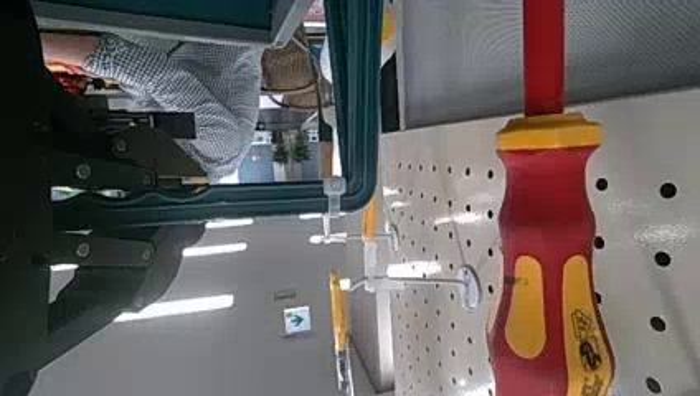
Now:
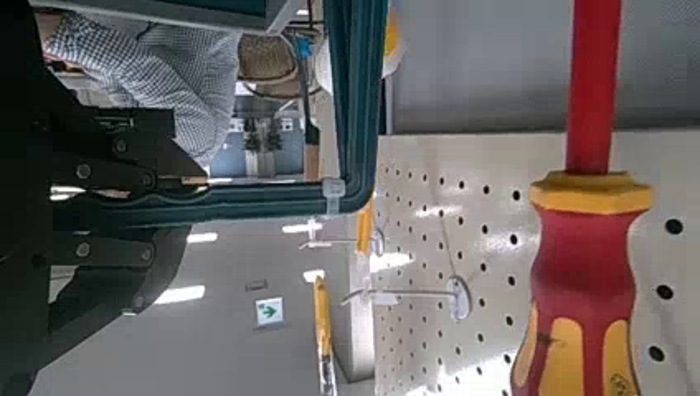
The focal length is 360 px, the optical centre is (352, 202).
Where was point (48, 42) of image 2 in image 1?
[88, 60]
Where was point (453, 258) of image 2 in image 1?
[462, 247]
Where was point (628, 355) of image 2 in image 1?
[591, 294]
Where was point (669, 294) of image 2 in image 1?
[666, 261]
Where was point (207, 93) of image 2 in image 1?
[233, 104]
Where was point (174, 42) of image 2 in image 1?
[201, 57]
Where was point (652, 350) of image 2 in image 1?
[654, 321]
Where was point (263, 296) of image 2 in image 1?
[291, 304]
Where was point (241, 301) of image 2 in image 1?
[269, 309]
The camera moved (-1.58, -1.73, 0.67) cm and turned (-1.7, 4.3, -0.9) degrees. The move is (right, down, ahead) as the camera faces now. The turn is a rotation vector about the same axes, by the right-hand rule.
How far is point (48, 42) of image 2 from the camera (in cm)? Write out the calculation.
In image 1: (88, 60)
Lens distortion: small
Without the rotation = (88, 60) rotated by (1.7, -4.3, 0.9) degrees = (43, 34)
Parallax in y = 34 - 42 = -8 px, too small to triangulate
Depth by eye ≈ 69.8 cm
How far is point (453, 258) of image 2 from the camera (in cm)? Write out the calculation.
In image 1: (462, 247)
Lens distortion: small
Without the rotation = (462, 247) rotated by (1.7, -4.3, 0.9) degrees = (432, 237)
Parallax in x = 432 - 453 = -21 px
Pixels from centre = 432 - 352 = 80 px
Depth = (focal length · move right - pixels from centre · move ahead) / parallax = (360 · (-1.58) - 80 · 0.67) / (-21) = (-568.8 - 53.6) / (-21) = -622.4 / (-21) = 29.6 cm
